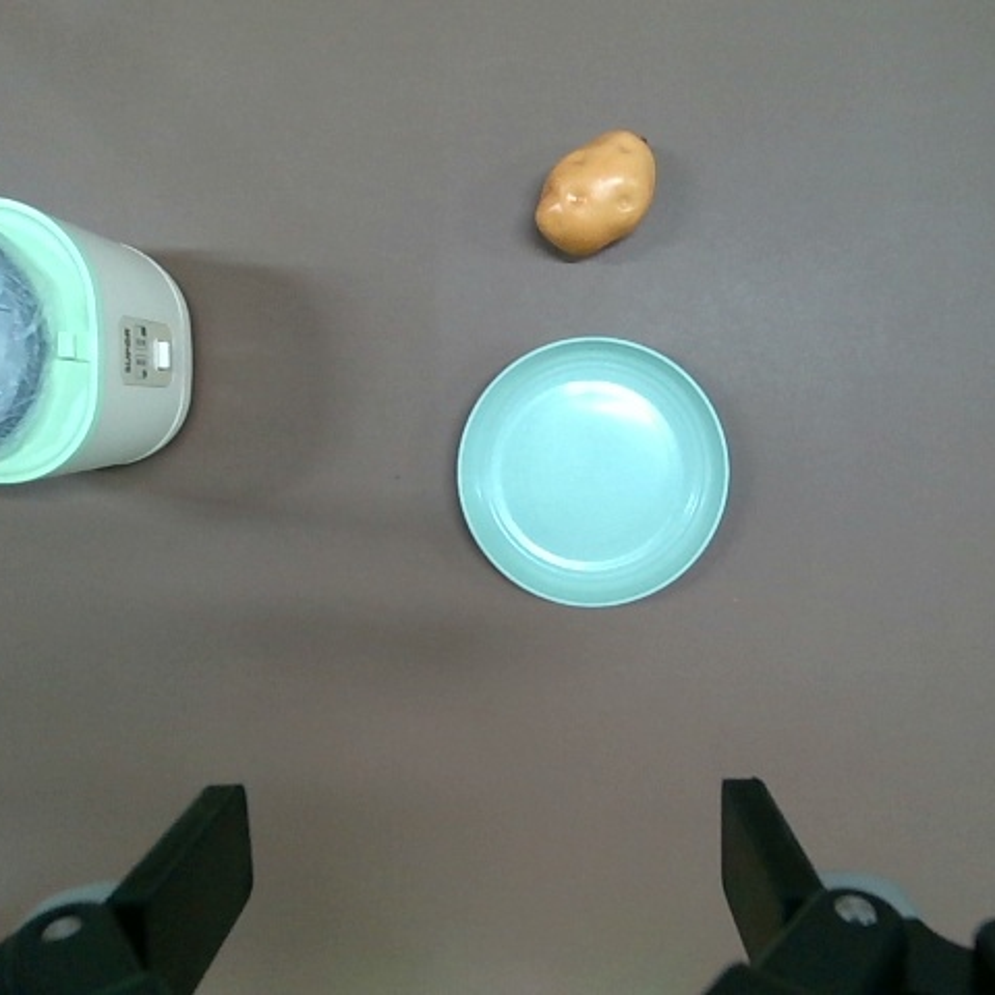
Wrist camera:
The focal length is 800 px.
Teleop here, how wide is the potato near (595, 191) so I can set the jaws (inches)? Round it. Approx. 4 inches
how wide the pale-green plate near (595, 469) is (inches)? Round it. Approx. 8 inches
What's the camera's distance to the cooker near (81, 343) (inches)? Round it. Approx. 17 inches
